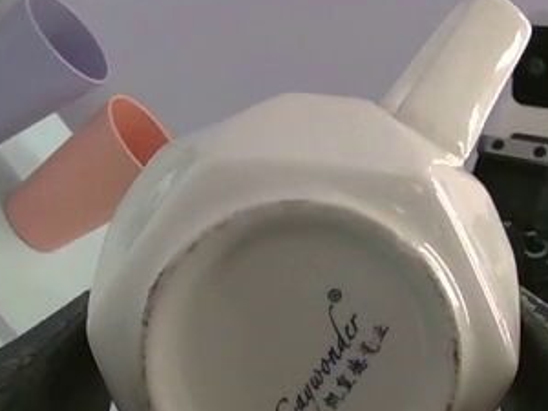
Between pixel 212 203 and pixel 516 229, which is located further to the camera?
pixel 516 229

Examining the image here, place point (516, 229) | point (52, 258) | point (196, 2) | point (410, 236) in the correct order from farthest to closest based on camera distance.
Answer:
point (196, 2)
point (52, 258)
point (516, 229)
point (410, 236)

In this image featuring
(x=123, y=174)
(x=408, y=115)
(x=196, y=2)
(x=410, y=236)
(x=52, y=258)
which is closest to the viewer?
(x=410, y=236)

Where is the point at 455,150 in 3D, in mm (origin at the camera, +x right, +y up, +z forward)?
(31, 9, 122)

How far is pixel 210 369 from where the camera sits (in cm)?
10.4

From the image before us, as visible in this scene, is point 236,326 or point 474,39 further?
point 474,39

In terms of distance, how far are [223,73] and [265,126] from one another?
0.67m

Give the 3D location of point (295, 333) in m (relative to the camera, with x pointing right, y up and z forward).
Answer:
(0.003, -0.018, 0.102)

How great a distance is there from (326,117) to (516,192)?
224mm

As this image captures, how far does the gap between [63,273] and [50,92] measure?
0.506ft

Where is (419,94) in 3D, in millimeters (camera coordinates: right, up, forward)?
(26, 20, 127)

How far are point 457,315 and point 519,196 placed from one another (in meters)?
0.23

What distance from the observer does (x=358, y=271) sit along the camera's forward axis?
0.326 feet

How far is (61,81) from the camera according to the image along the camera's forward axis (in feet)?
1.77

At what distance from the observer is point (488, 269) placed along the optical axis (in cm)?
10.4

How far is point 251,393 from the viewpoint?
104mm

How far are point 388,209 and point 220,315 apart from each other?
0.03m

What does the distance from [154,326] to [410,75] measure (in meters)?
0.07

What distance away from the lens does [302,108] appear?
120 millimetres

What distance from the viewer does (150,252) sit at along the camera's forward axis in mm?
102

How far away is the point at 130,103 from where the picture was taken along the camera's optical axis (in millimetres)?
589

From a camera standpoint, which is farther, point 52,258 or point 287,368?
point 52,258

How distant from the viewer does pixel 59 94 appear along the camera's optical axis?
0.55 metres
